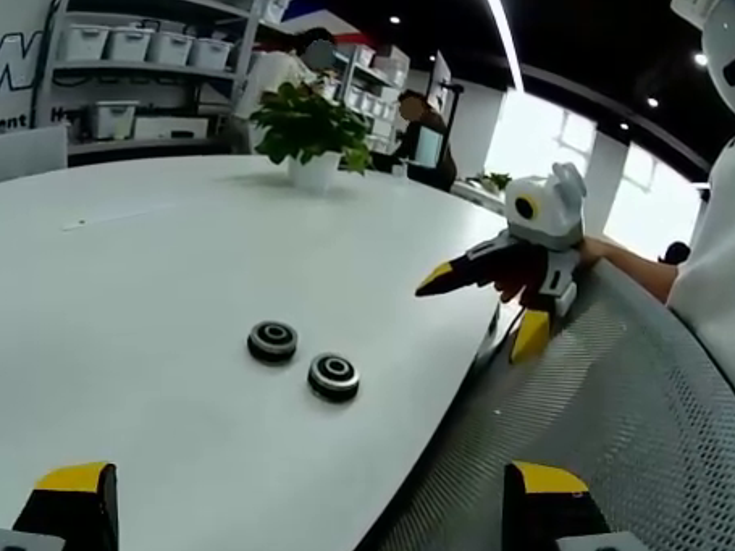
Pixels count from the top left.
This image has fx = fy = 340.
Across, is the small metal wheel @ [333, 378] bigger than 2.3 inches? Write 1 for yes and 0 for no.

0

